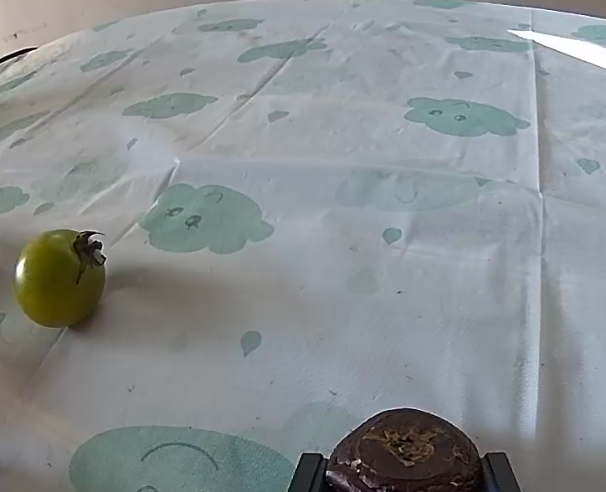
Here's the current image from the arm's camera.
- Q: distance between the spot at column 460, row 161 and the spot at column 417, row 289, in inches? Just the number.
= 3.3
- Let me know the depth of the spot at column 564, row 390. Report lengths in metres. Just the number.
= 0.129
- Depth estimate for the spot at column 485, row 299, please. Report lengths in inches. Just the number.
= 6.3
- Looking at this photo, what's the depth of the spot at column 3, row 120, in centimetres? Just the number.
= 40.7
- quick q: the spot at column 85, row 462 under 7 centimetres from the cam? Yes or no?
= No.
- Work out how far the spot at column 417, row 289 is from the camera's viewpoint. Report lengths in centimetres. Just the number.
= 16.8
